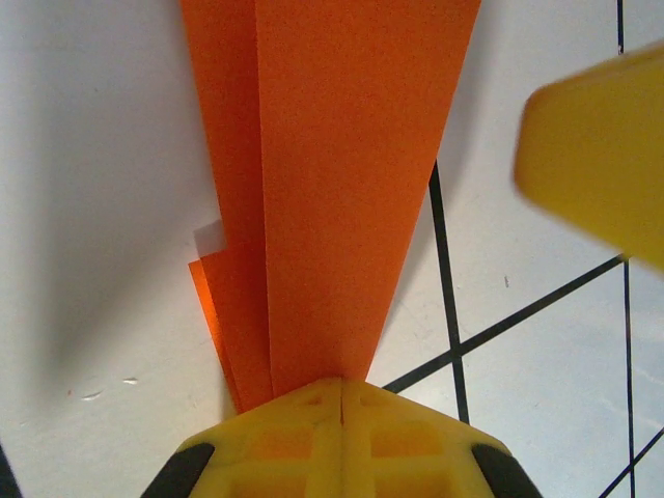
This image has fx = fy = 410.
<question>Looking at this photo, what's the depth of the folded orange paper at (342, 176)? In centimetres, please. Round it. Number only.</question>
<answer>8</answer>
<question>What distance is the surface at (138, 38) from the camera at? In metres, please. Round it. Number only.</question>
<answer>0.07</answer>
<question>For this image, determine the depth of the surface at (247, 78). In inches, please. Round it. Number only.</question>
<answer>3</answer>
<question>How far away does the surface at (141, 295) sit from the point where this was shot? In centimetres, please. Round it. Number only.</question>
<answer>7</answer>
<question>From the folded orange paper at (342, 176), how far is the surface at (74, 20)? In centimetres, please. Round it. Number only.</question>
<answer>5</answer>
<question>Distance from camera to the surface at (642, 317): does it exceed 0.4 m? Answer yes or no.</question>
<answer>No.</answer>
